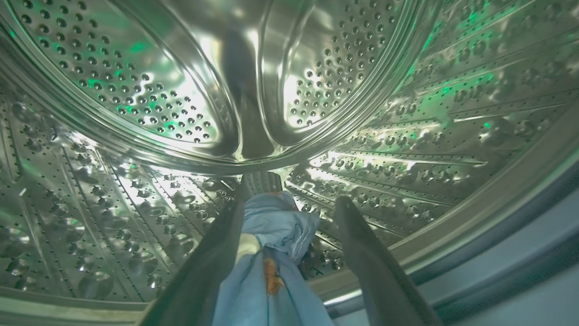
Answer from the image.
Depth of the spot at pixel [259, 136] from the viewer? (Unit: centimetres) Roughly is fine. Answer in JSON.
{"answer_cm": 38}

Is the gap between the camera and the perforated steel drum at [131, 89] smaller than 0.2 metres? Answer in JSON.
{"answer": false}

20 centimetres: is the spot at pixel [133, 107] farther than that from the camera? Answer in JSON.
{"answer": true}

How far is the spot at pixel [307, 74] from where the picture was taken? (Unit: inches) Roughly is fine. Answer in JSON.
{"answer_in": 14}

